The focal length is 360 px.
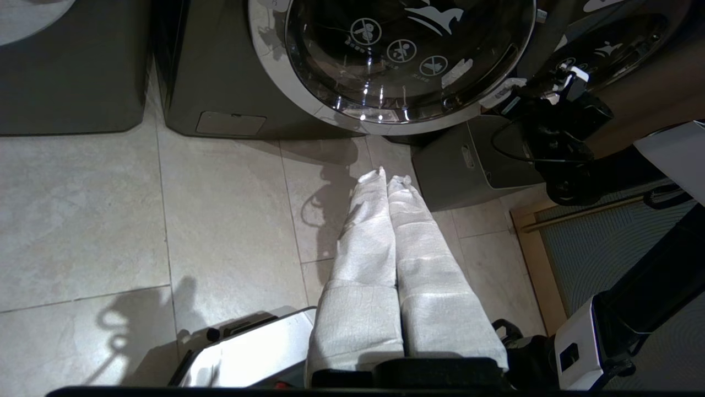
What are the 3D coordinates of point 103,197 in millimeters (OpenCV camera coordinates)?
(-583, -13, 847)

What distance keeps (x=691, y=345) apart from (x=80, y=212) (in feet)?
5.813

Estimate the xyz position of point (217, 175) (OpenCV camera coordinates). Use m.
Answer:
(-0.371, -0.076, 1.006)

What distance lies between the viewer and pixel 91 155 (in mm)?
861

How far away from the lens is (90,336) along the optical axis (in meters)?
0.757

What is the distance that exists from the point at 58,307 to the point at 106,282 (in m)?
0.093

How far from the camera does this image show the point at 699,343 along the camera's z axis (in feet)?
3.607

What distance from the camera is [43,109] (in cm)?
72.7

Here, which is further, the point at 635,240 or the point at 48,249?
the point at 635,240

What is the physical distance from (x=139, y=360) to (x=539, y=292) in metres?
1.497

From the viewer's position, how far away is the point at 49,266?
2.484 feet

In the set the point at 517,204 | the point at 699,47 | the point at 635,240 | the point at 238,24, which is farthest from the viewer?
the point at 517,204

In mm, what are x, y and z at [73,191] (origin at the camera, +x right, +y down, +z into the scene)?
(-634, -26, 820)

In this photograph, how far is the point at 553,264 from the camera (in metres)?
1.485

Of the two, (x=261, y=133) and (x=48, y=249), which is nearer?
(x=48, y=249)

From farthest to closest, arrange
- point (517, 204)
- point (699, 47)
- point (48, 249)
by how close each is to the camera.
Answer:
point (517, 204) > point (699, 47) > point (48, 249)

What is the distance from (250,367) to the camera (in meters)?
0.656

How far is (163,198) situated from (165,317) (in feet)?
0.962

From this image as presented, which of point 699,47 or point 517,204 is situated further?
point 517,204

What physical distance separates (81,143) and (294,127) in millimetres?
531

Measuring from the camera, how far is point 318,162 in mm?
1195

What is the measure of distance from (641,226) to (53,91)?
5.544 ft

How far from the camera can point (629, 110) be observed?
1.269 m
